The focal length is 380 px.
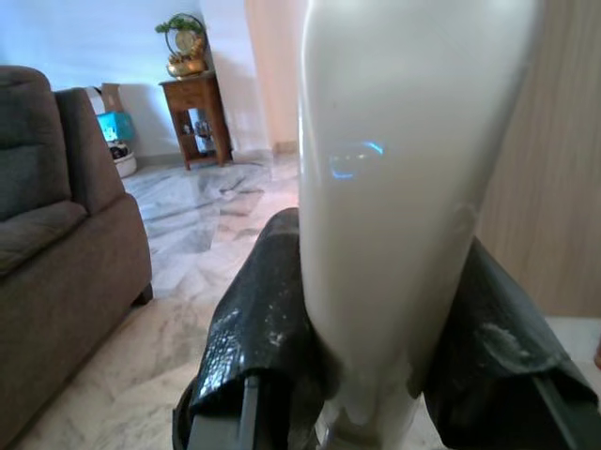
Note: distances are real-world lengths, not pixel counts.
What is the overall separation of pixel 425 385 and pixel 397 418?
10mm

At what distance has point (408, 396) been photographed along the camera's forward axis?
68mm

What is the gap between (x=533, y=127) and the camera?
894 mm

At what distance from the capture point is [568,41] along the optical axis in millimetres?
819

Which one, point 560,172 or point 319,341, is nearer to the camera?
point 319,341

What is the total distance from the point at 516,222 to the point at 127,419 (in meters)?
1.178

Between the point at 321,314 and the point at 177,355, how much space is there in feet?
4.298

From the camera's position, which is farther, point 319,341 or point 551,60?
point 551,60

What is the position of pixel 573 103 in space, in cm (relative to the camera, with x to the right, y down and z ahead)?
(61.8, -26.7, 86.0)

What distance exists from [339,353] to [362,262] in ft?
0.052

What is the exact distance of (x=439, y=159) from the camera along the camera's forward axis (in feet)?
0.202

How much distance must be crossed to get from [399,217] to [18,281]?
3.586 feet

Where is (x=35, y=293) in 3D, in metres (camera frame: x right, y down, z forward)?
(-0.660, 0.181, 0.945)

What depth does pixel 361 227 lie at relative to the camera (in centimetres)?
6.6

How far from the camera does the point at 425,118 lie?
5.9cm

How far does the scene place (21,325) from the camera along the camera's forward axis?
0.907 metres

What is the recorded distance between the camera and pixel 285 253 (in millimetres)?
65

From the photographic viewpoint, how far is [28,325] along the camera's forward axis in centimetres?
92.9

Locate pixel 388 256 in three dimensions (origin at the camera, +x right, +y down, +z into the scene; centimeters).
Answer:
(1.5, 0.6, 6.7)
